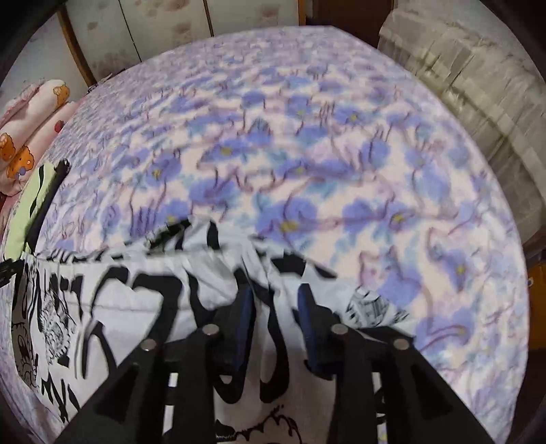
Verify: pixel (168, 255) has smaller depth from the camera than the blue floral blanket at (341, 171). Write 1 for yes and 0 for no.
1
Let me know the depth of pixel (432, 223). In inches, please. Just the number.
7
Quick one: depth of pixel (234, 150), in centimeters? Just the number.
24
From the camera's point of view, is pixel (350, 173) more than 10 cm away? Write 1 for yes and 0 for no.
1
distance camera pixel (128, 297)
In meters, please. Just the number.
0.13
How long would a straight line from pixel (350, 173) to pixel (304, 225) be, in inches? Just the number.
3
